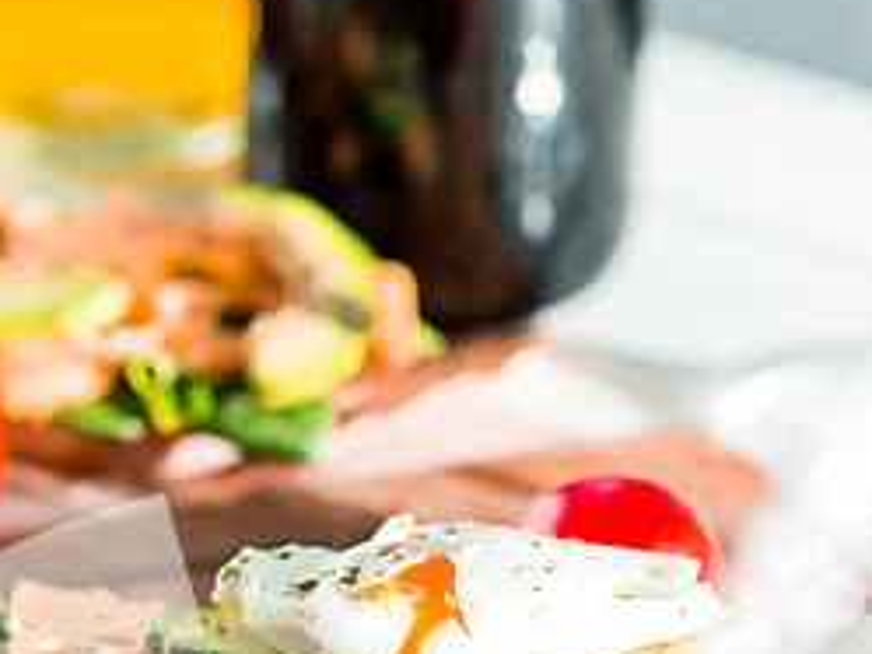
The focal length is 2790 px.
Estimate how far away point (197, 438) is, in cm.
54.9
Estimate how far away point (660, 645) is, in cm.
44.3
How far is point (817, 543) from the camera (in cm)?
51.0
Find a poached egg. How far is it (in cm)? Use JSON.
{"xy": [464, 606], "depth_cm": 43.4}
